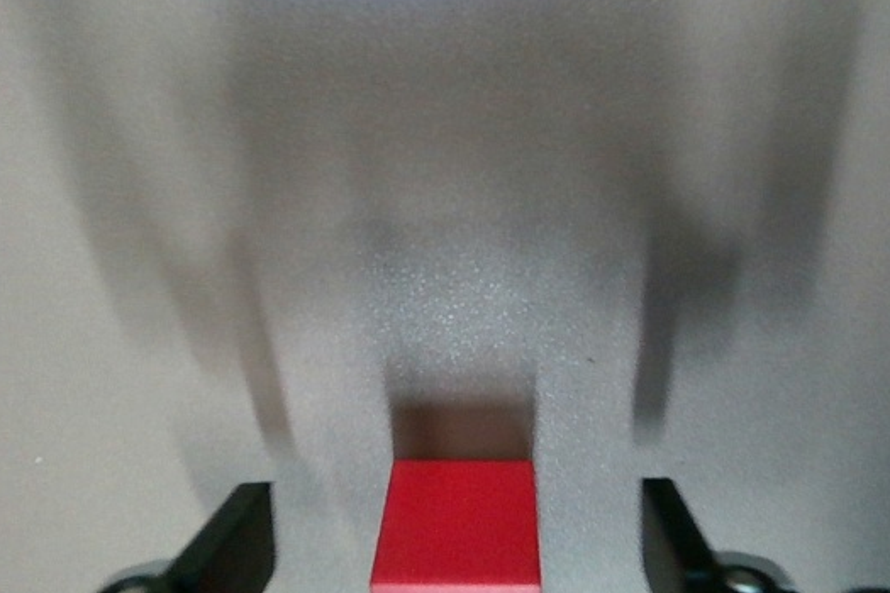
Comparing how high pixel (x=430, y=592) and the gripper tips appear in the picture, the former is lower.
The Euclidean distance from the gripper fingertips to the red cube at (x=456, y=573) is 0.031 meters.
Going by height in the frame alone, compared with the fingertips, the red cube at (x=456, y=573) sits lower.
